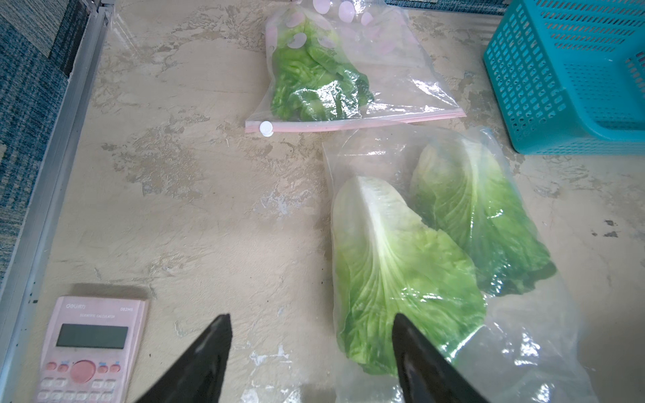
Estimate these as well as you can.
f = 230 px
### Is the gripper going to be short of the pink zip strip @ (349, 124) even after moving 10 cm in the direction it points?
yes

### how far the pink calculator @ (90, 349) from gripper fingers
25.8 cm

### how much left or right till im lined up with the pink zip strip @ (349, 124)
4.4 cm to the right

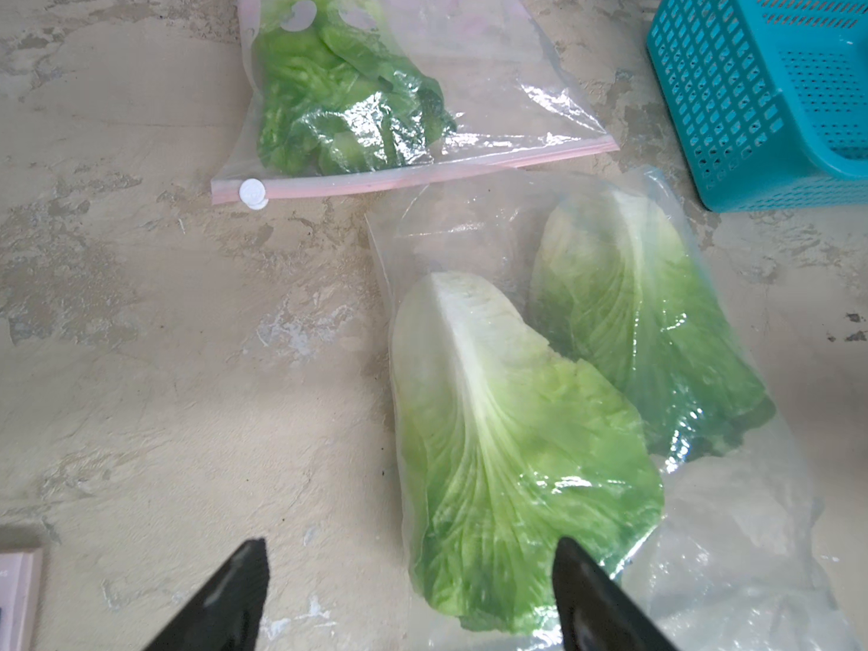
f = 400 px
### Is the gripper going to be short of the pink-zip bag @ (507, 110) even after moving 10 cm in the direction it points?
yes

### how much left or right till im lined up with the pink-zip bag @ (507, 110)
6.7 cm to the right

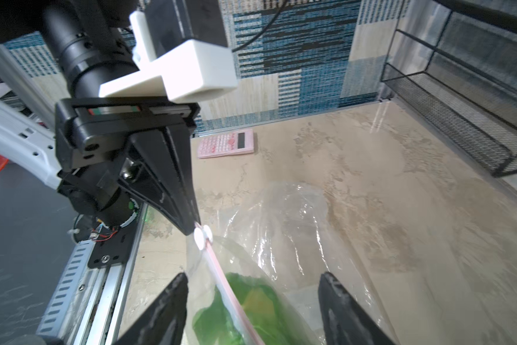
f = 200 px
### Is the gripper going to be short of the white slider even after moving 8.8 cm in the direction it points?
no

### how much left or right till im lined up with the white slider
4.2 cm to the left

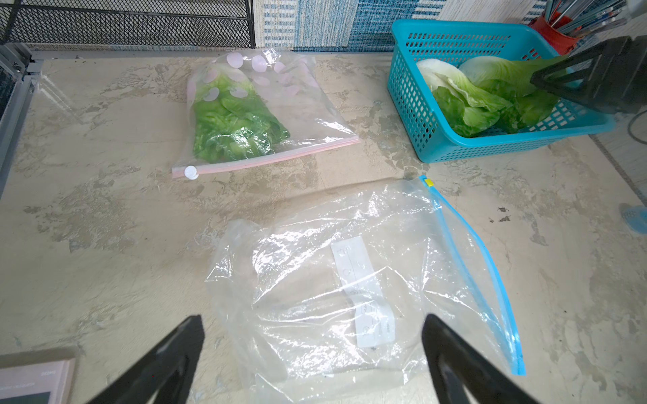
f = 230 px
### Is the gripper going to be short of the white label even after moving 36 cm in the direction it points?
no

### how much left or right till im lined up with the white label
7.0 cm to the right

